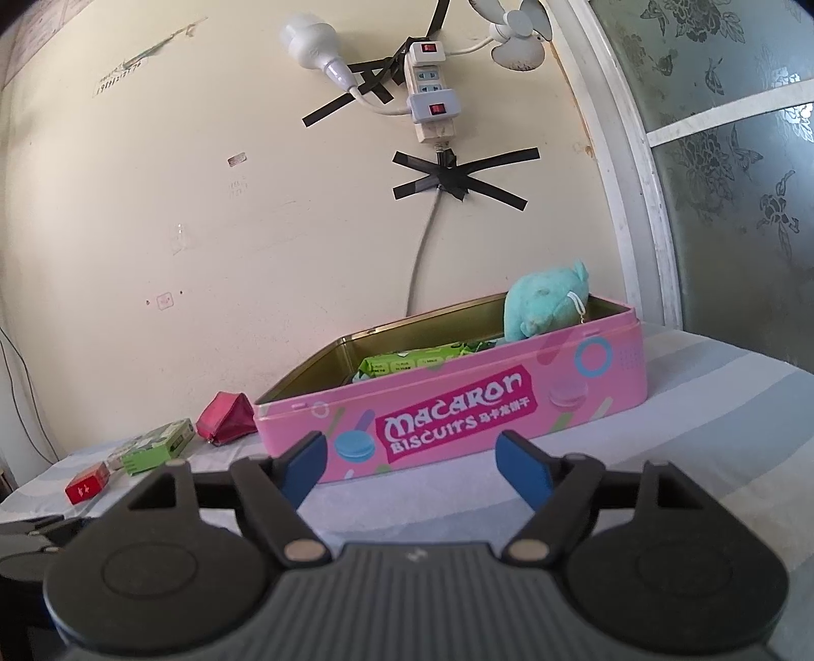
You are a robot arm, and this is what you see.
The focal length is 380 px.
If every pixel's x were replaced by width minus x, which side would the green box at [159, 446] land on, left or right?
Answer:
right
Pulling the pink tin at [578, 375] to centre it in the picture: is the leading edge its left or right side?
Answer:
left
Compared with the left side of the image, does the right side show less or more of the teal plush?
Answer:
more
